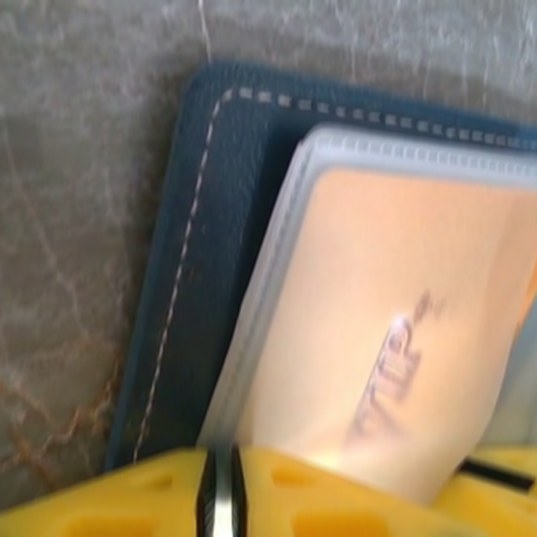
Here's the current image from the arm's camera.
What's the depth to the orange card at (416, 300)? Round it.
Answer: 9 centimeters
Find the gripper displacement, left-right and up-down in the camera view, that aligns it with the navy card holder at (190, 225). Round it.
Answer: left by 0 centimeters / up by 4 centimeters
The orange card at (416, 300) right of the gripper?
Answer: yes
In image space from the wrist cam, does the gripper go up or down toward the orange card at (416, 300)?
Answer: up
